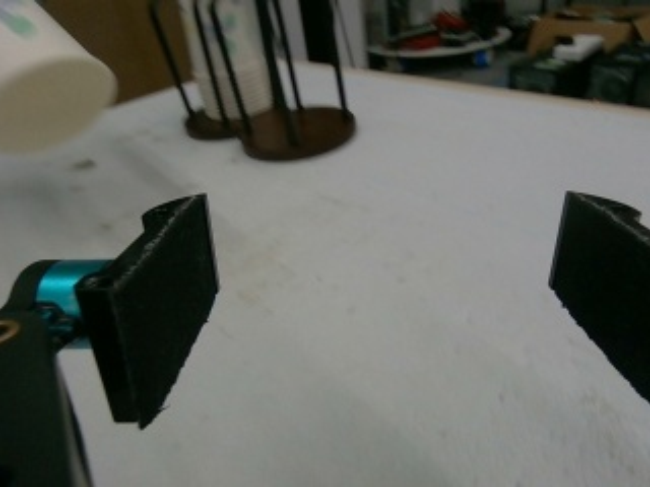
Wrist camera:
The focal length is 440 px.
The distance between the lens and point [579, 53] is 136.9 cm.
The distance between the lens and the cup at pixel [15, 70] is 20.1 cm.
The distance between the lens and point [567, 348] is 18.0 cm.
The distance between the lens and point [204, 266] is 10.2 cm.
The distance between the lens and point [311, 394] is 18.3 cm.
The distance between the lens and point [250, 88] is 44.0 cm.
